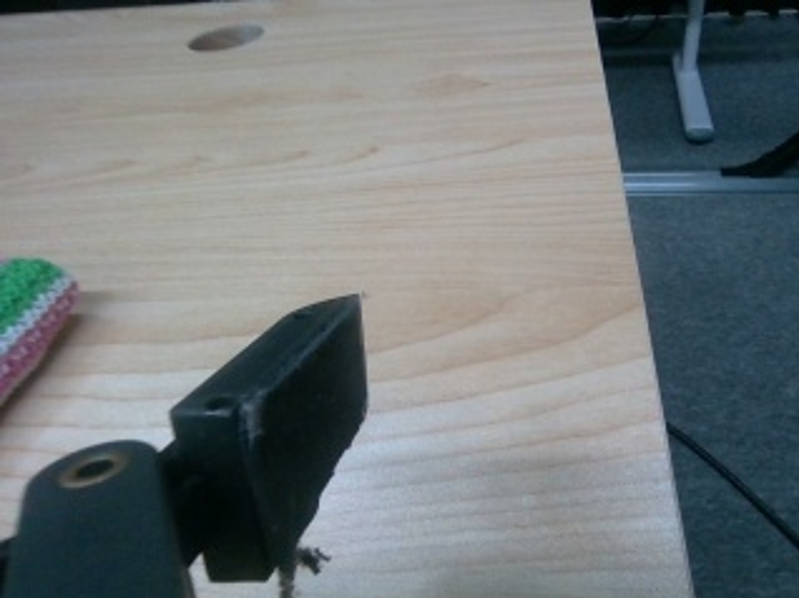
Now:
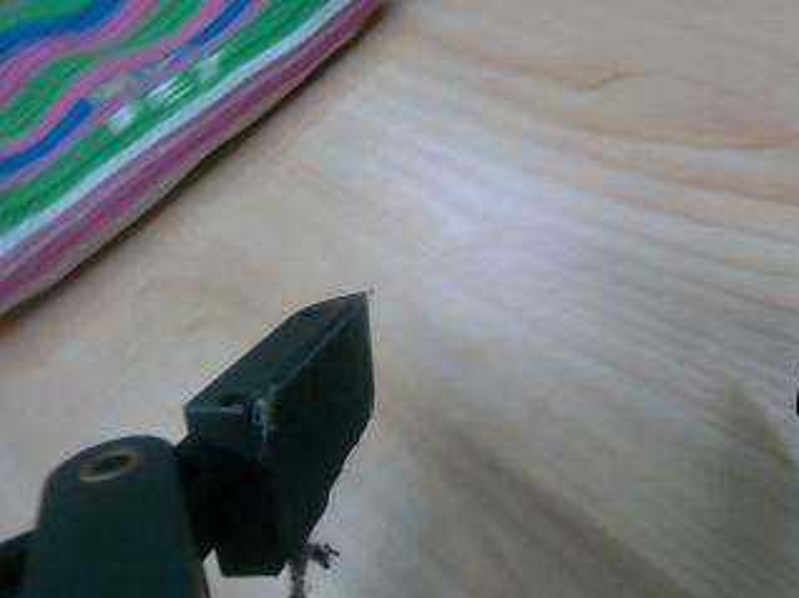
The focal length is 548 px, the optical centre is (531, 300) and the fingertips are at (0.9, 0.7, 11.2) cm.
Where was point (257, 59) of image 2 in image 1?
out of view
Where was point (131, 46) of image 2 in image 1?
out of view
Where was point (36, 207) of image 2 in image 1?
out of view
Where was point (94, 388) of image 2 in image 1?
out of view
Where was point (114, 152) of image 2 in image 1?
out of view
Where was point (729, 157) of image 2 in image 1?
[465, 334]
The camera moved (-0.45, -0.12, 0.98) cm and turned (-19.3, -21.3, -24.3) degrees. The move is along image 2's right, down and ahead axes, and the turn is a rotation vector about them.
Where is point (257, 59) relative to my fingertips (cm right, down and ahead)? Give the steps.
Same point in image 1: out of view, so can't triangulate
Depth ~ 16.0 cm
Right of the camera = (x - centre x) * depth / focal length = (257 - 531) * 16.0 / 548 = -8.0 cm
Down from the camera = (y - centre y) * depth / focal length = (59 - 300) * 16.0 / 548 = -7.0 cm
From the fingertips = (right, down, depth) - fingertips = (-8.0, -7.0, 16.0) - (0.9, 0.7, 11.2) = (-8.9, -7.7, 4.8) cm
Would the fingertips close on that exact spot? no
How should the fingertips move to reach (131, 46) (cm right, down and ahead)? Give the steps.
Same point in image 1: out of view, so can't triangulate
Depth ~ 17.0 cm
Right of the camera ~ -12.5 cm
Down from the camera ~ -8.0 cm
From the fingertips = (right, down, depth) - fingertips = (-12.5, -8.0, 17.0) - (0.9, 0.7, 11.2) = (-13.4, -8.7, 5.8) cm
Would the fingertips close on that exact spot? no
